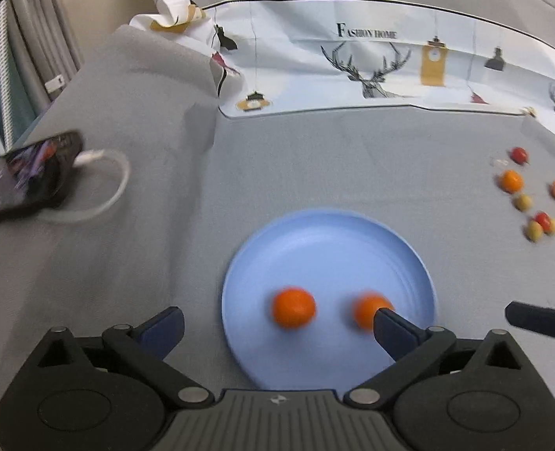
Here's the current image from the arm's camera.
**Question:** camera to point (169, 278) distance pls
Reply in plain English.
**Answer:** Along the camera's viewing axis, point (169, 278) is 24.5cm out.

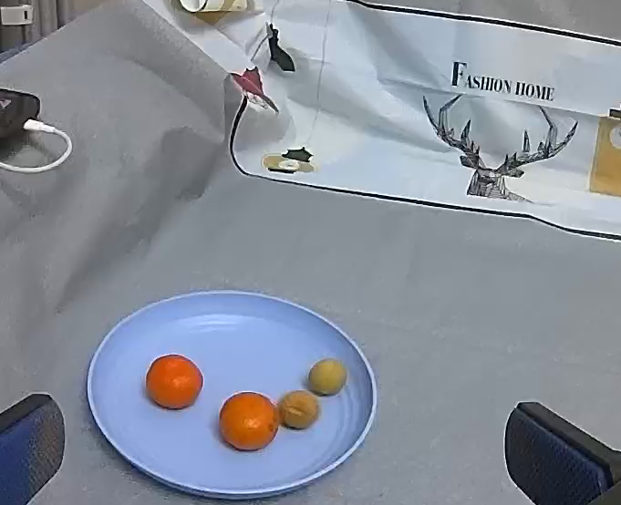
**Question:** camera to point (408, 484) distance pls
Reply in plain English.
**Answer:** Along the camera's viewing axis, point (408, 484) is 42.9cm out.

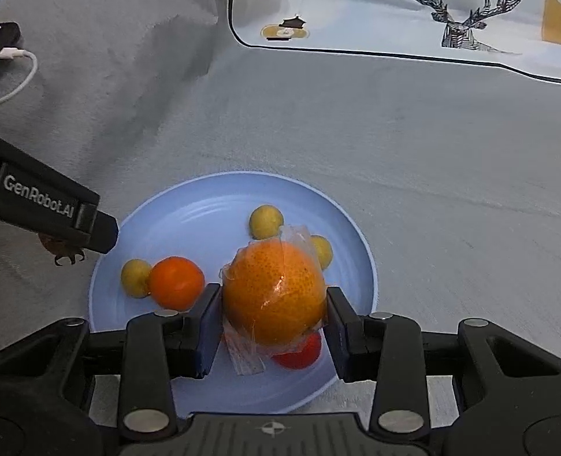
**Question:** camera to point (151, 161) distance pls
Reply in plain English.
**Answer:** Along the camera's viewing axis, point (151, 161) is 38.6cm out.

